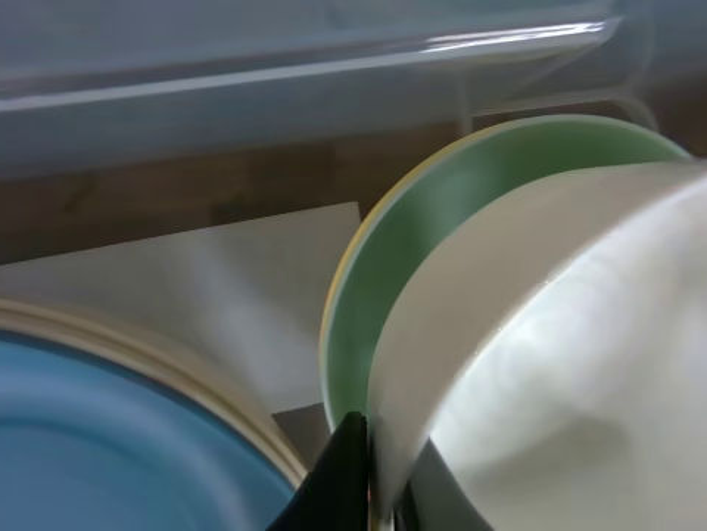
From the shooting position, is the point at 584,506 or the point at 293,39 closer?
the point at 584,506

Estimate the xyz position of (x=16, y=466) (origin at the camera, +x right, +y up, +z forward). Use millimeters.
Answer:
(-100, -60, 148)

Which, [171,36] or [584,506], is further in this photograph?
[171,36]

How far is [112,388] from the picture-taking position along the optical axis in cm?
13.0

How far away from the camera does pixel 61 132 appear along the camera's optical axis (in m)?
0.153

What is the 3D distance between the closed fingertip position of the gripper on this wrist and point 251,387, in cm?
9.2

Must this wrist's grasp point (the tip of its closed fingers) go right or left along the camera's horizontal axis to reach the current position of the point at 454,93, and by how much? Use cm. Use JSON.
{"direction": "right", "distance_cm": 3.0}

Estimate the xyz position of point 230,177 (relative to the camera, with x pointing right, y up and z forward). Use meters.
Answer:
(-0.040, 0.029, 0.161)

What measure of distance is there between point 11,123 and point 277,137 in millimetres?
79

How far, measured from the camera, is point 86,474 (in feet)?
0.498

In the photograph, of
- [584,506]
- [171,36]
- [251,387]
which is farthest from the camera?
[251,387]

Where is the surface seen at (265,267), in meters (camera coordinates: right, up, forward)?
(-0.030, -0.001, 0.167)

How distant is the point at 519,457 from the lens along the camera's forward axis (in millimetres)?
121

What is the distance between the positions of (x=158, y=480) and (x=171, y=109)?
11.7 centimetres

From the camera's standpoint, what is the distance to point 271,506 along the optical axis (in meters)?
0.134

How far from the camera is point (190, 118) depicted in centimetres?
15.6

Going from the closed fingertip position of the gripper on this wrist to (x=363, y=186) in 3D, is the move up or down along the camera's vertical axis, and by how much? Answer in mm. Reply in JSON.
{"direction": "up", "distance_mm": 61}

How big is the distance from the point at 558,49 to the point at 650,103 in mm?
42

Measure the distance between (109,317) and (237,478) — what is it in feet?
0.231

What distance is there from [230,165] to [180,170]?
0.016m

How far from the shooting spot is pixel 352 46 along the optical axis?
158 millimetres

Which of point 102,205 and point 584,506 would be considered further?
point 102,205

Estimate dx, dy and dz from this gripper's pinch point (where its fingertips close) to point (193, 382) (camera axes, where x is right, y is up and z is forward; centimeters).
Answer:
(-4.3, 0.6, 2.0)

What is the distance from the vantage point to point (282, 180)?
0.163 meters

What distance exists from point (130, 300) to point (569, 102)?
0.169m

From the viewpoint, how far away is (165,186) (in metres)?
0.159

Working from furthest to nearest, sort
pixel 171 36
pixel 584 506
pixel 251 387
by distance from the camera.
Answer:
pixel 251 387
pixel 171 36
pixel 584 506
